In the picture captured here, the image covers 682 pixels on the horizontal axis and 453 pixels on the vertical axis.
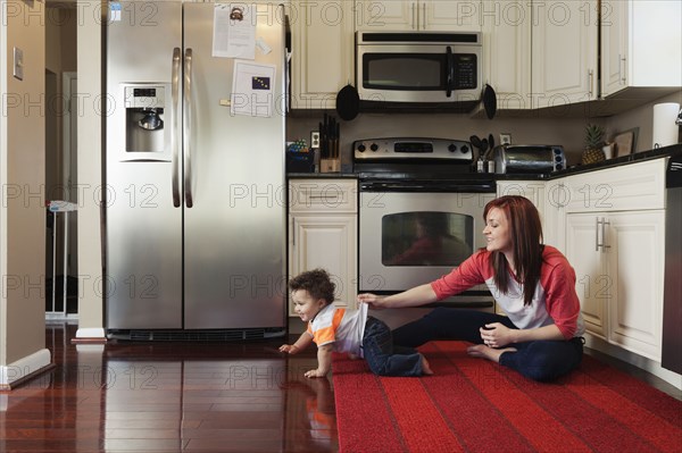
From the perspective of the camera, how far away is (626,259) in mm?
2480

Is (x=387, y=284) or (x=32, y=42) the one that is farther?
(x=387, y=284)

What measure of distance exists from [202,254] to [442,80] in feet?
5.44

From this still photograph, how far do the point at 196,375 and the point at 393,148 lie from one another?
177 centimetres

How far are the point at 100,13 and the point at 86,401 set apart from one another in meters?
2.05

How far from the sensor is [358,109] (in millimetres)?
3643

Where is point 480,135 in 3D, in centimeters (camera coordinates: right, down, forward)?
(86, -56, 392)

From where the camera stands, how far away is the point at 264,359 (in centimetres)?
276

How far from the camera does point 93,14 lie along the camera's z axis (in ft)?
10.5

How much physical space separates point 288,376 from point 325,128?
5.58 ft

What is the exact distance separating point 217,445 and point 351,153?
2400mm

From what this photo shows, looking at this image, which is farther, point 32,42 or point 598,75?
point 598,75

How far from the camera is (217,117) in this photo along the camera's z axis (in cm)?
319

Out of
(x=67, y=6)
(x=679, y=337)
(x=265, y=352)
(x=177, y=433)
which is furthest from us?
(x=67, y=6)

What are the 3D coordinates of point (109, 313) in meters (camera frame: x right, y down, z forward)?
(-1.17, 0.44, 3.20)

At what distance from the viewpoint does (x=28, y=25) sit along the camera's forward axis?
2.44 m

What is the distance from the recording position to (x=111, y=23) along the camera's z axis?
125 inches

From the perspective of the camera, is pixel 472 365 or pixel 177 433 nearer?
pixel 177 433

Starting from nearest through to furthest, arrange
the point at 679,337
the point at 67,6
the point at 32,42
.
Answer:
the point at 679,337
the point at 32,42
the point at 67,6

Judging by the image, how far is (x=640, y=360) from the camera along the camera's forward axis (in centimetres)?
258

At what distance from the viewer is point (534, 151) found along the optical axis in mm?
3459

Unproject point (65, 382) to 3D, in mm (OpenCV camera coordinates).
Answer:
(-1026, 580, 2348)

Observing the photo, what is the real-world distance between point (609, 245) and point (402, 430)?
1.39 metres
